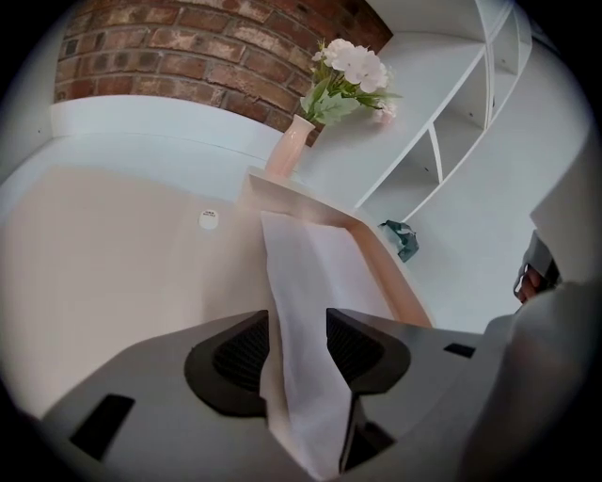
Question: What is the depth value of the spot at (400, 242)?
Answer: approx. 249mm

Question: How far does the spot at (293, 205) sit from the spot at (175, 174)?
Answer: approx. 173mm

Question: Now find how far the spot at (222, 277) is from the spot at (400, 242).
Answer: approx. 303mm

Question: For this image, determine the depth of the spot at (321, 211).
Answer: approx. 184mm

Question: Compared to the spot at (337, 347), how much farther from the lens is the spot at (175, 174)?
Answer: approx. 69mm

